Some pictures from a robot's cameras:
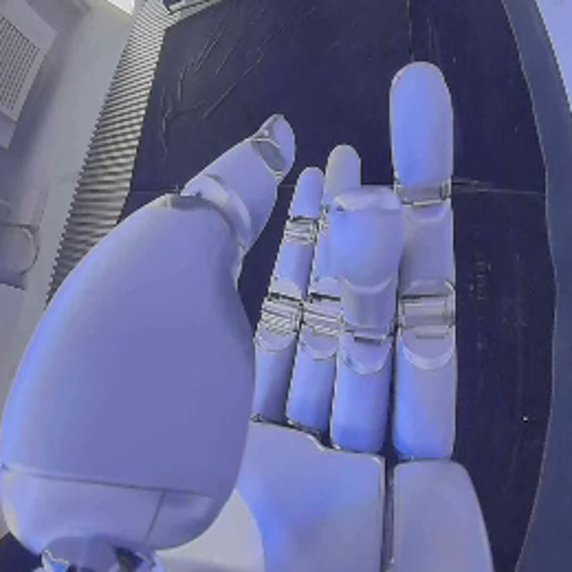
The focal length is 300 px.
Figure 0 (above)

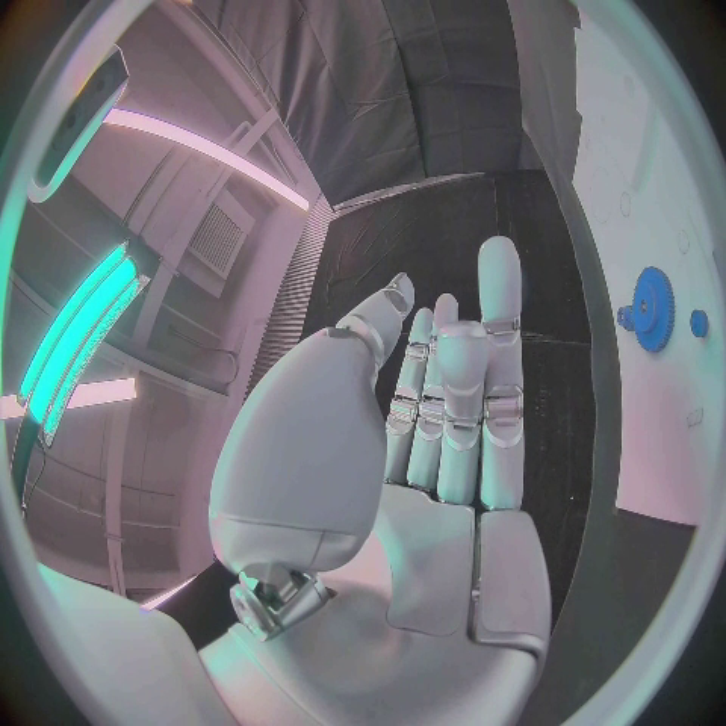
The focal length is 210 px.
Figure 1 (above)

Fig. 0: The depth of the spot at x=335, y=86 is 820 mm.
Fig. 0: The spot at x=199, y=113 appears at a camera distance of 956 mm.
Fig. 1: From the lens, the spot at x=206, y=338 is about 1418 mm away.
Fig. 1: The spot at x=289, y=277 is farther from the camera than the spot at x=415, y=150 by 502 mm.
